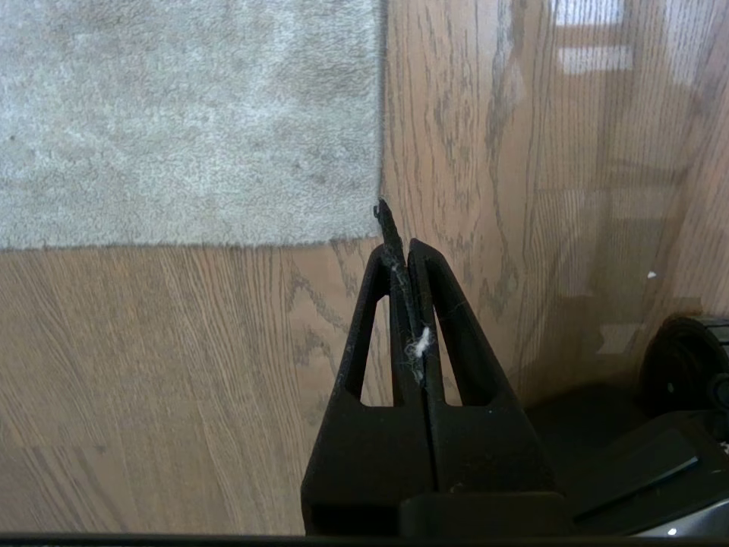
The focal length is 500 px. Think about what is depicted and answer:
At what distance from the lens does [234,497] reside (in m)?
0.672

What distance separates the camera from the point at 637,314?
538 mm

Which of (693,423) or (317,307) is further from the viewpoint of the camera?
(317,307)

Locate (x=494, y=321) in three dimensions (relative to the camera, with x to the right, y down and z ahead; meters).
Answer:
(0.143, 0.054, 0.544)

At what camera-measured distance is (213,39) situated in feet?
1.347

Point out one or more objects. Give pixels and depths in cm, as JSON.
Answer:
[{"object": "floor", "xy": [104, 365], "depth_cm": 57.9}]

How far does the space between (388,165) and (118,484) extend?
56.3cm

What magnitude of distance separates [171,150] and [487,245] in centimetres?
31.8

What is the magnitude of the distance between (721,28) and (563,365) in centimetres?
35.6

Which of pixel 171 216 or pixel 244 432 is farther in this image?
pixel 244 432

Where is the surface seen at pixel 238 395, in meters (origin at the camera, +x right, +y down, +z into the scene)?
(-0.153, 0.148, 0.595)

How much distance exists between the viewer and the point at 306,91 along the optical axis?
0.424 m

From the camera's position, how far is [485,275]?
20.47 inches

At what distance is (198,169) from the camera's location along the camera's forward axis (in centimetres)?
45.7

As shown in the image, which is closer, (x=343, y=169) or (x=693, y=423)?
(x=693, y=423)

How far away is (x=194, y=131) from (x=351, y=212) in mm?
159

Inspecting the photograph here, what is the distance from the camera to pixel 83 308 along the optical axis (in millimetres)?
545

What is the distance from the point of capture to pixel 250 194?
462 mm
